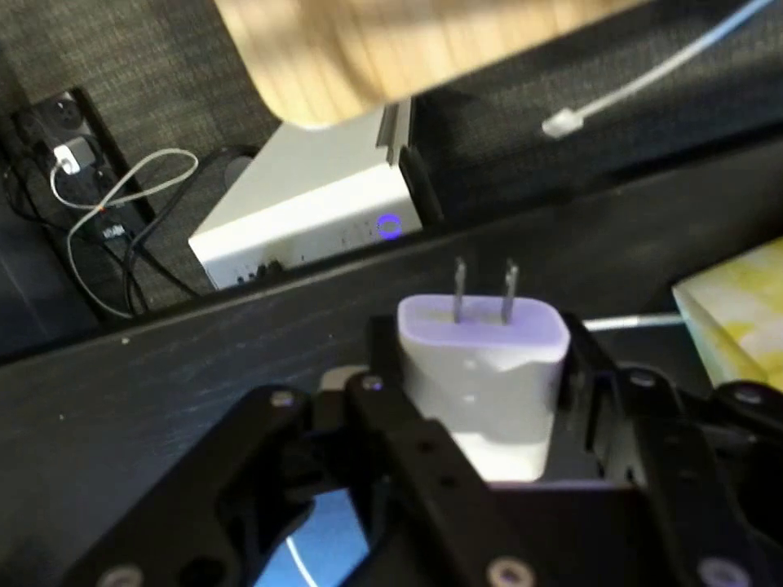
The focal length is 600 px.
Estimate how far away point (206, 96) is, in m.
0.939
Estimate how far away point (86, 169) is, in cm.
99.2
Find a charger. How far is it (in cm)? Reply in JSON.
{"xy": [484, 343], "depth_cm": 14.6}
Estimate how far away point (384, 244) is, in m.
0.237
